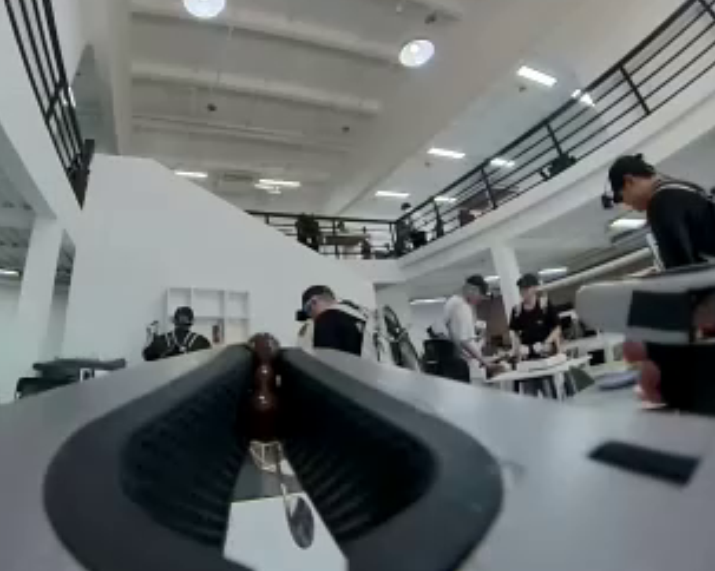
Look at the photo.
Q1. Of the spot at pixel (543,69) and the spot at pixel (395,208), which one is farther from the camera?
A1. spot at pixel (395,208)

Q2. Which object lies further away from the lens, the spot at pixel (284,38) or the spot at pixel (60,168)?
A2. spot at pixel (284,38)

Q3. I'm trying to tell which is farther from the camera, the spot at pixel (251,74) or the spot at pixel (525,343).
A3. spot at pixel (251,74)

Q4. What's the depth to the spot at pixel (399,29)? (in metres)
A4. 5.79

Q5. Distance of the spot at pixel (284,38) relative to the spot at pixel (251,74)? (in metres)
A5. 1.14

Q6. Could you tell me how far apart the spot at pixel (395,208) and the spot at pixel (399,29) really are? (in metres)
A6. 6.36

